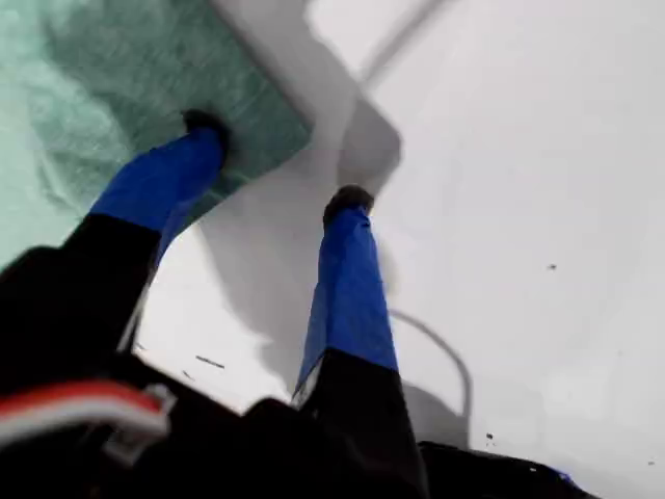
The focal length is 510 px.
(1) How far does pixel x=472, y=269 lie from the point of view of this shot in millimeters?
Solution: 224
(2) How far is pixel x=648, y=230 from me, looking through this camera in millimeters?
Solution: 193
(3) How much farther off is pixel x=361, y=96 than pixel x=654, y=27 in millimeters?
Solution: 35
